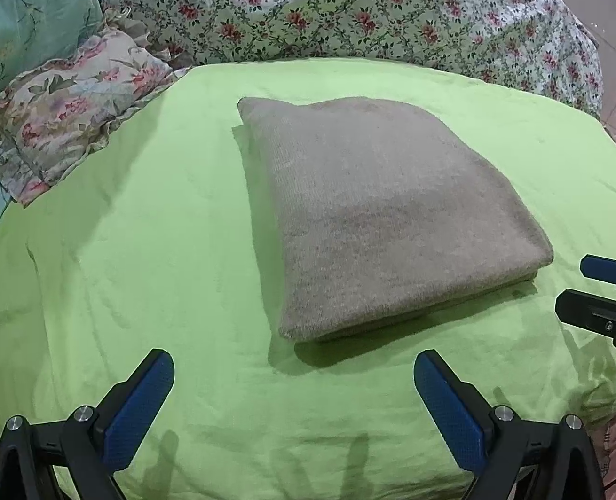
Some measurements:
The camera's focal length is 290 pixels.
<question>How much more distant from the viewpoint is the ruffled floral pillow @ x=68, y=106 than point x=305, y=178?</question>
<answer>By about 12.1 cm.</answer>
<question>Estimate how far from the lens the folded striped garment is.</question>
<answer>This photo doesn't show any folded striped garment.</answer>
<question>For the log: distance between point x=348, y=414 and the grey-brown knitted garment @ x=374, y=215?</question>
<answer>The distance is about 12.5 cm.</answer>
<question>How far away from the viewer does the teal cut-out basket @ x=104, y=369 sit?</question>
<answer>I can't see the teal cut-out basket here.</answer>
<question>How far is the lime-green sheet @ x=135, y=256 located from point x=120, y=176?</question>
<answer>Close to 16.8 cm.</answer>
